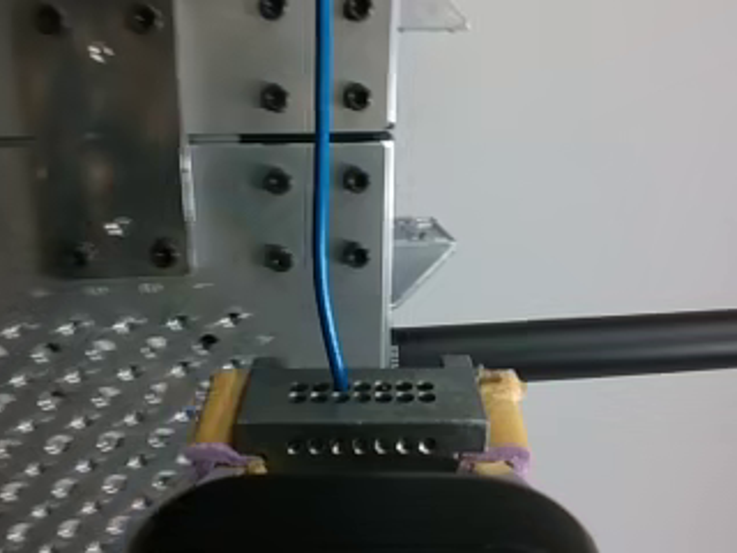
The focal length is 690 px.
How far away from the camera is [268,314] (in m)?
0.274

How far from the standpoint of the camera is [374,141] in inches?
10.34

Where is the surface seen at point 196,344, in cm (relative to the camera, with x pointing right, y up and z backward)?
(-6.8, -2.7, -27.4)

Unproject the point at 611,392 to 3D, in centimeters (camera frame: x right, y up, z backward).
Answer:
(11.9, -5.7, -34.3)

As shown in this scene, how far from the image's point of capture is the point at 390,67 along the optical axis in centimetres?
25.4

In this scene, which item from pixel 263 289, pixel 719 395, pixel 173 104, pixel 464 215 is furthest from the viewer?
pixel 719 395

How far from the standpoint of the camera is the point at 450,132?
307 millimetres

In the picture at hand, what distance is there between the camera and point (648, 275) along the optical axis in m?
0.337

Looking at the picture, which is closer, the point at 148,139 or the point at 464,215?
the point at 148,139

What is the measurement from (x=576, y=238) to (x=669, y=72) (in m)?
0.080

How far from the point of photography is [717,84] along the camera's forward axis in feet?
1.021

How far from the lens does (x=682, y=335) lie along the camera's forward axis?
343 millimetres

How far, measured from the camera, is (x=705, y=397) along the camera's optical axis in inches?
13.82

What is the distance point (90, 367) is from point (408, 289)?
0.132m

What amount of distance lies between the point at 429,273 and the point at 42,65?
0.164 metres

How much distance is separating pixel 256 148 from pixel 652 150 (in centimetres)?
17.9

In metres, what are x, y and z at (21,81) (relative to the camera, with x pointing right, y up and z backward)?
(-0.119, 0.066, -0.238)

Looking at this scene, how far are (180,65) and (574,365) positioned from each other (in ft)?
0.723

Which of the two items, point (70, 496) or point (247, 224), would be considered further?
point (70, 496)

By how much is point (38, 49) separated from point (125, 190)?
0.053 metres

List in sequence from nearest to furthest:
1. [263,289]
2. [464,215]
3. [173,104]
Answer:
[173,104]
[263,289]
[464,215]

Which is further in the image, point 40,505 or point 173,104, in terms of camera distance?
point 40,505

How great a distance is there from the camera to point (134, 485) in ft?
0.939
